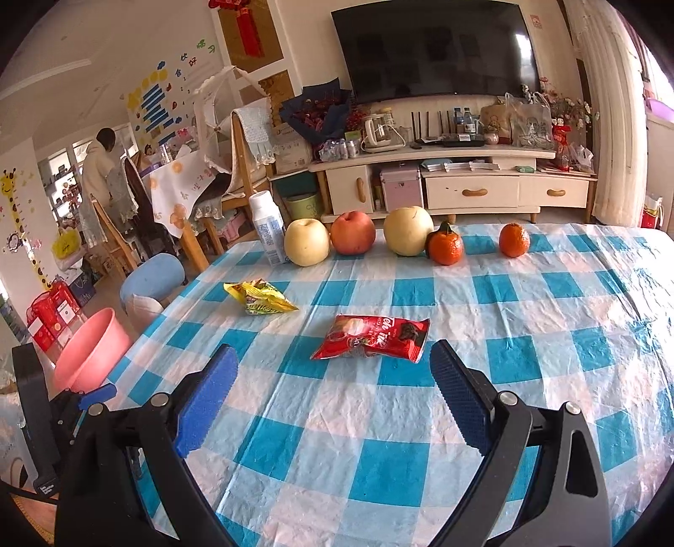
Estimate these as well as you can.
| distance camera to the crinkled red foil snack wrapper @ (x=371, y=338) (m) | 0.244 |
| point-to-point distance point (x=171, y=192)–the checked plastic tablecloth @ (x=526, y=378) (m) | 1.588 |
| direct distance point (x=227, y=461)–the crinkled red foil snack wrapper @ (x=371, y=338) (m) | 0.188 |
| the checked plastic tablecloth @ (x=526, y=378) vs point (x=439, y=110) nearer | checked plastic tablecloth @ (x=526, y=378) |
| depth margin point (x=153, y=132) over point (x=436, y=69) (m) | 0.778 |
| range to point (x=353, y=197) (m) | 1.434 |
| range point (x=353, y=197) to point (x=153, y=132) (m) | 2.194 |
| which farther point (x=150, y=315) or point (x=227, y=461) | point (x=150, y=315) |
